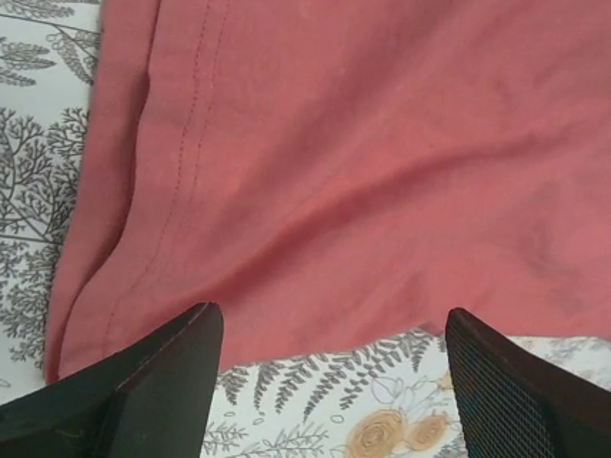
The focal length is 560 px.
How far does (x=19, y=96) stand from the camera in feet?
0.54

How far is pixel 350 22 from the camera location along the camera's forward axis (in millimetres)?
201

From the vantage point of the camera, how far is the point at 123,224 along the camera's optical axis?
0.19m

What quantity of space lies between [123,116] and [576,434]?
0.513ft

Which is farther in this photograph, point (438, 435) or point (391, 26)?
point (438, 435)

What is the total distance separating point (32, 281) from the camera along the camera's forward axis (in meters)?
0.19

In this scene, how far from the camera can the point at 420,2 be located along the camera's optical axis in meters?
0.21

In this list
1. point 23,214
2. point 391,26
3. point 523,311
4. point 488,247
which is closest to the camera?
point 23,214

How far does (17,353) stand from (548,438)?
0.18m

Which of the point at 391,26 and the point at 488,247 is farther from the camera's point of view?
the point at 488,247

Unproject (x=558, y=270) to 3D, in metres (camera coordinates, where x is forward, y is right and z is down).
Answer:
(0.315, 0.147, 0.024)

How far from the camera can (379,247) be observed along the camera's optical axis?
0.24 m

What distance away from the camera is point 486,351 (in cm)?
10.6

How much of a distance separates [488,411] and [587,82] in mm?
220

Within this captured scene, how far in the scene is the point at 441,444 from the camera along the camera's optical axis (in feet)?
1.11

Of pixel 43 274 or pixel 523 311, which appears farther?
pixel 523 311

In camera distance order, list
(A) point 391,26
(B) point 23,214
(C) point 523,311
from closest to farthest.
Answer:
(B) point 23,214 → (A) point 391,26 → (C) point 523,311

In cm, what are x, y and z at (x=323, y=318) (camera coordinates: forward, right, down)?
(24.1, 0.8, 3.9)

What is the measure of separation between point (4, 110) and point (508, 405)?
0.506ft

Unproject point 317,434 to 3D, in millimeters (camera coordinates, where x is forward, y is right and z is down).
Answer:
(281, 6, 105)

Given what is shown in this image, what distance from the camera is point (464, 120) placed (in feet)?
0.79

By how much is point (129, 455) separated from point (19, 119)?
0.12 meters

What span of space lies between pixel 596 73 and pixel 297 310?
0.608ft
